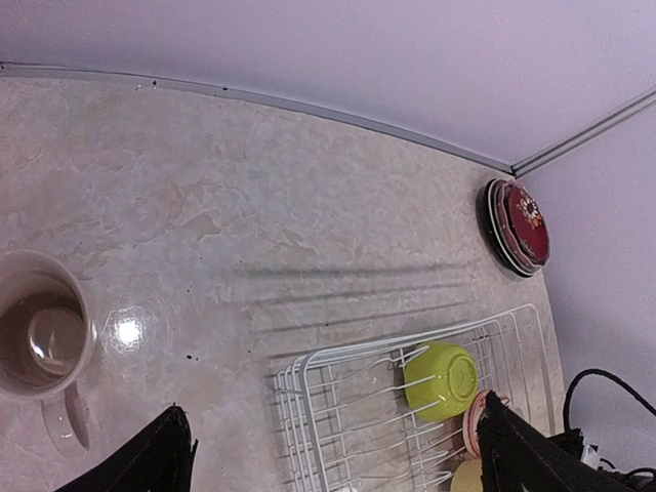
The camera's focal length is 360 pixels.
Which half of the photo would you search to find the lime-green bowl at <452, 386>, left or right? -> right
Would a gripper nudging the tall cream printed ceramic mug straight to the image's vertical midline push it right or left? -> right
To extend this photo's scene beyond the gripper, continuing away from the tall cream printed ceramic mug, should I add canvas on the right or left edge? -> right
